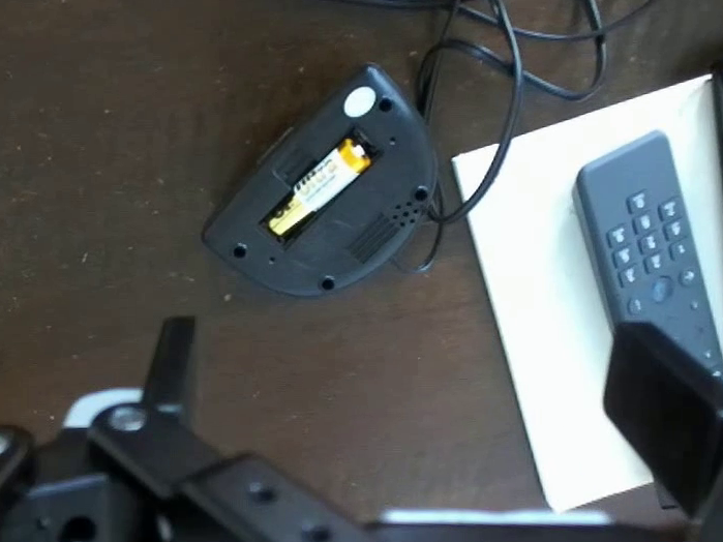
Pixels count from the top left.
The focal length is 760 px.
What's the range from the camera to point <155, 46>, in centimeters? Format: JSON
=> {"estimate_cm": 32.5}
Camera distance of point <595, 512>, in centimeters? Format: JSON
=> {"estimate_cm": 40.9}
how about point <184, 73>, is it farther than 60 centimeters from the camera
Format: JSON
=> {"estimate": false}
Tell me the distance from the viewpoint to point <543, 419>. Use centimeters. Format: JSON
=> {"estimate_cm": 39.2}
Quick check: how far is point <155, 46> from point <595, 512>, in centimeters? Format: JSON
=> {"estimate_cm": 31.5}
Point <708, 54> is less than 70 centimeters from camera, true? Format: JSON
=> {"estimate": true}
